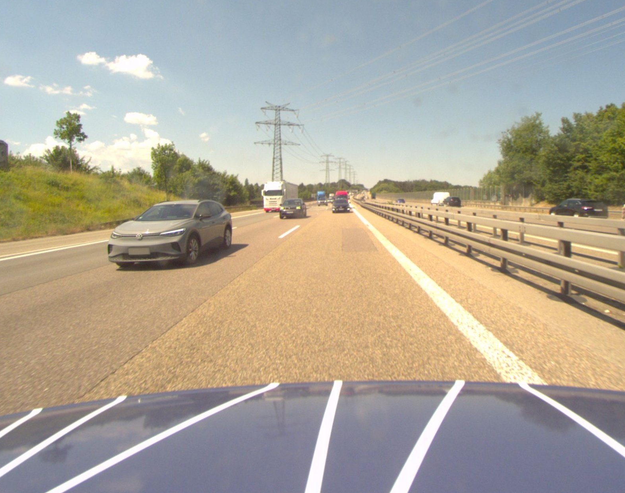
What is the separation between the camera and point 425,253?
10175 millimetres

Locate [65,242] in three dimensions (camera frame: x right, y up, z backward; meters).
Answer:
(-11.25, 0.31, -17.57)

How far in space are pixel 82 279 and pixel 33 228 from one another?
17.2 meters

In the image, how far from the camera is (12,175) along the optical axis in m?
26.5

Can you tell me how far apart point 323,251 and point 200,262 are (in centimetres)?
355

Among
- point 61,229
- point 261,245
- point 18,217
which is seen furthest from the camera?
point 18,217

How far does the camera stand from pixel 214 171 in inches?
2354

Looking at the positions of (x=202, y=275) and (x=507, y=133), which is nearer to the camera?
(x=202, y=275)

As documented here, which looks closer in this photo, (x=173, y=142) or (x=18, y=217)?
(x=18, y=217)

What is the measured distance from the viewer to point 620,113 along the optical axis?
141 ft

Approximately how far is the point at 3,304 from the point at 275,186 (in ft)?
126

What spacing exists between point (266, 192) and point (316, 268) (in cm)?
3713

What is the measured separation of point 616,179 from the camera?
33893mm

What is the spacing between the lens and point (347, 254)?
10.5 metres

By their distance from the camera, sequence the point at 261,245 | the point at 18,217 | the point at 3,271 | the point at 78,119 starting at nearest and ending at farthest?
the point at 3,271 < the point at 261,245 < the point at 18,217 < the point at 78,119

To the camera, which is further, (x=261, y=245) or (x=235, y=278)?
(x=261, y=245)

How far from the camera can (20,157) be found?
129 ft

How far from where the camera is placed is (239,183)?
6223cm

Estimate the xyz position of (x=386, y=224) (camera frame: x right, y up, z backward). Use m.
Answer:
(4.34, 1.30, -20.46)

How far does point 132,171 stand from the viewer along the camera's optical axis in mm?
49614

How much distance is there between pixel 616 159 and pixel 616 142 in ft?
7.28

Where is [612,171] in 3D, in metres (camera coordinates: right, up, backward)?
(31.31, 7.73, -34.49)

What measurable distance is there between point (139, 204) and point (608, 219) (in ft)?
121
